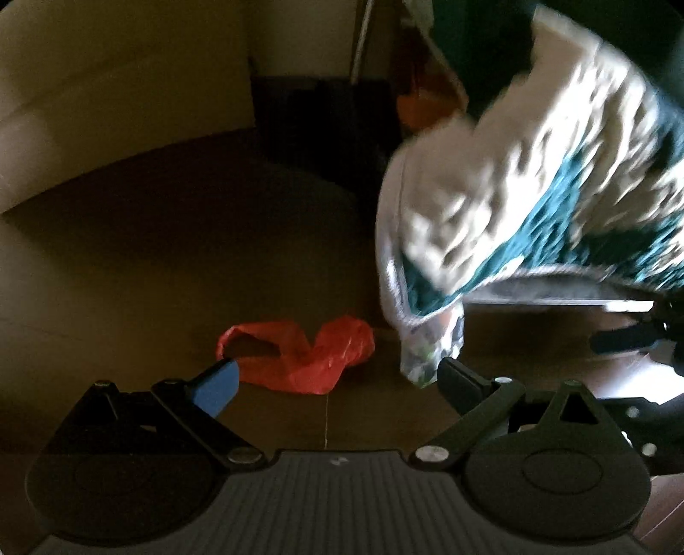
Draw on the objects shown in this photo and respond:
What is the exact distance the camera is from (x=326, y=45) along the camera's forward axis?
19.39 inches

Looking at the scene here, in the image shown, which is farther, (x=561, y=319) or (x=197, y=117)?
(x=197, y=117)

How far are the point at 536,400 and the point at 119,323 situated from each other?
513mm

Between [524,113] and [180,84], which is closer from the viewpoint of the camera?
[524,113]

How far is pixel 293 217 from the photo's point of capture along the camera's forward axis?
494mm

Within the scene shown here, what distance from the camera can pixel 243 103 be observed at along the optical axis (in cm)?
52.8

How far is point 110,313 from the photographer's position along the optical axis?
1.357 ft

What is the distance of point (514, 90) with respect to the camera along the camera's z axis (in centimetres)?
10.4

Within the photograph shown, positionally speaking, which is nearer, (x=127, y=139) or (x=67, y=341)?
(x=67, y=341)

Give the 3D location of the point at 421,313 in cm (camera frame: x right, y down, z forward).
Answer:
(4.3, 1.5, 15.7)

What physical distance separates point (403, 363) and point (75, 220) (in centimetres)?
68.4

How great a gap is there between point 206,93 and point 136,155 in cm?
21.3

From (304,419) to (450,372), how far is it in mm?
284

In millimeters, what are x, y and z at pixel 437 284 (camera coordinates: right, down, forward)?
(47, 0, 142)

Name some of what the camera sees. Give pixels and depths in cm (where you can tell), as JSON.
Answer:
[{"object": "crumpled clear printed wrapper", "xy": [432, 346]}, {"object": "pale door", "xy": [107, 86], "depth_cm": 38.1}, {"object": "crumpled red plastic bag", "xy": [308, 359], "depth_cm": 36.5}]

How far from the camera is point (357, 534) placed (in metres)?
0.039

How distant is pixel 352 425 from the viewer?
358 mm

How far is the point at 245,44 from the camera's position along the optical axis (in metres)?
0.418
